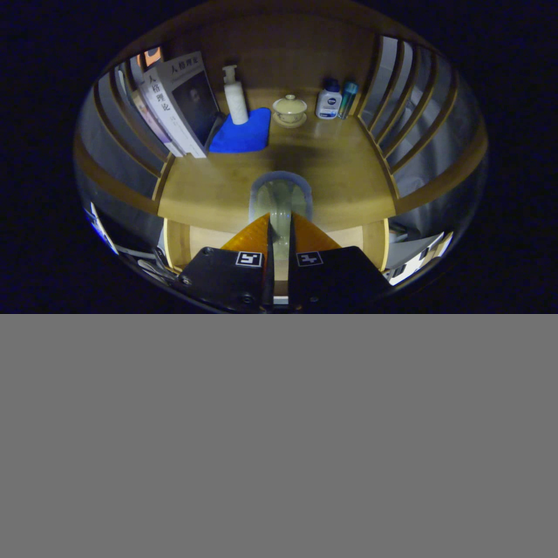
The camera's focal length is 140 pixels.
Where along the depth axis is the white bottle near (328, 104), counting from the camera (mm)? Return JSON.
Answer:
{"value_mm": 325}
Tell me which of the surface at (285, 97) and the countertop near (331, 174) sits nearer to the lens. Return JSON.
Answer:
{"value": "countertop near (331, 174)"}
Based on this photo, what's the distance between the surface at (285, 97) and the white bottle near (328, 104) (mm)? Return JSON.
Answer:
{"value_mm": 115}
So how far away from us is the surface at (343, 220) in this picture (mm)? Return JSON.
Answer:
{"value_mm": 214}
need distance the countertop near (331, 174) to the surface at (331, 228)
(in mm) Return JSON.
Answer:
{"value_mm": 124}
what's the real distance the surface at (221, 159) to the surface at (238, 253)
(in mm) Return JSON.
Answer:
{"value_mm": 267}
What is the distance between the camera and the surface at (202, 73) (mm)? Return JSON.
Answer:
{"value_mm": 223}
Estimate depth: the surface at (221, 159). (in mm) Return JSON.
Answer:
{"value_mm": 296}
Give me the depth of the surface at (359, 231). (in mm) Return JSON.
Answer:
{"value_mm": 282}
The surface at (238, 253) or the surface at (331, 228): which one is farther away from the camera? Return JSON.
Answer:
{"value": "surface at (331, 228)"}
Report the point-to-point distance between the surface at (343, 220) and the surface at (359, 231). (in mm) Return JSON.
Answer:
{"value_mm": 149}
